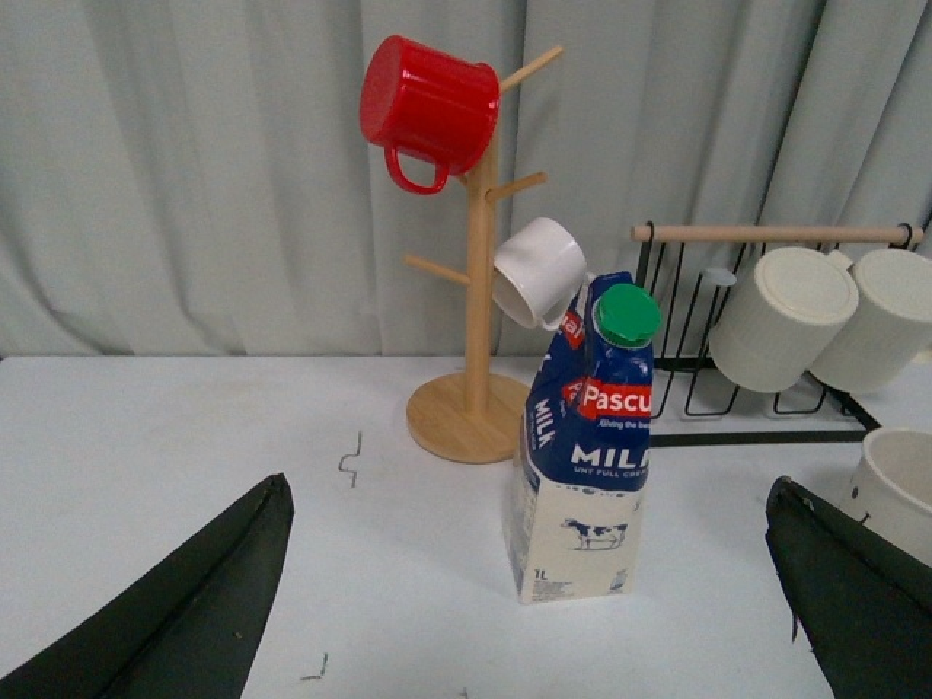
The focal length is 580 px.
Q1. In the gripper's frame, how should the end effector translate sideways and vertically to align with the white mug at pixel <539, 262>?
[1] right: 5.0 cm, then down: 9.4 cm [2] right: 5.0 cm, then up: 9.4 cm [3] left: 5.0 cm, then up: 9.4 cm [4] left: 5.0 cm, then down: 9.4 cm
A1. [1]

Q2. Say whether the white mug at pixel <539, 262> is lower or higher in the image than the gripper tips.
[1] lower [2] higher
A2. [2]

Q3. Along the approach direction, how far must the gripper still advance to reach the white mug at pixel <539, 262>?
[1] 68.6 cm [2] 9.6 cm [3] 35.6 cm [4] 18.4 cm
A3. [3]

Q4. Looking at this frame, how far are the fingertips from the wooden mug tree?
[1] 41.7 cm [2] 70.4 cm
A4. [1]

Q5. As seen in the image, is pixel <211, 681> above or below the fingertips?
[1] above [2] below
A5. [2]

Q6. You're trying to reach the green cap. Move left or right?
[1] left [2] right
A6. [2]

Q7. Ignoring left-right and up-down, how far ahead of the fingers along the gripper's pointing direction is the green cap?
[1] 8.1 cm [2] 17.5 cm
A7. [2]

